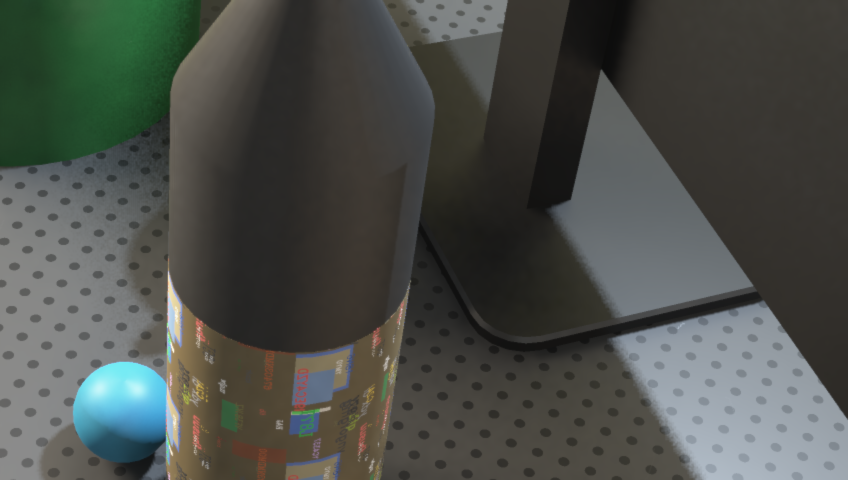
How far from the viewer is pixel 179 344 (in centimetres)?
64.4

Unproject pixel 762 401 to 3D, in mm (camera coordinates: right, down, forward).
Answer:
(158, 76, 832)

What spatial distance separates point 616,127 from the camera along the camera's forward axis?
94.6 cm

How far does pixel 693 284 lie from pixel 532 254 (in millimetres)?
80

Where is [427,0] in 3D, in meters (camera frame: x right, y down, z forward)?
(0.002, -0.138, 1.024)

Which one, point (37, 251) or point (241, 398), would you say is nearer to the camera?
point (241, 398)

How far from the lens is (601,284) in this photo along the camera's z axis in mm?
861

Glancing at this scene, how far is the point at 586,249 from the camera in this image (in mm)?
877

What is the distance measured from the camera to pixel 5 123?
0.87 m

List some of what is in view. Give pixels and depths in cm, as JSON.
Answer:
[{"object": "ball", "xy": [121, 412], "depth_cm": 73.8}]

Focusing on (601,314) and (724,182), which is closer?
(724,182)

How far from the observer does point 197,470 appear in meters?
0.68

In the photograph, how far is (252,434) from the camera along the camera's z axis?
2.127 ft

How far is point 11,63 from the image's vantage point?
84.1 centimetres

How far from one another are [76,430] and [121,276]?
112 millimetres

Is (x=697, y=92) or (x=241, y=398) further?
(x=697, y=92)

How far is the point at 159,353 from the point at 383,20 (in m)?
0.30

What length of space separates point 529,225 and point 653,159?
0.291ft
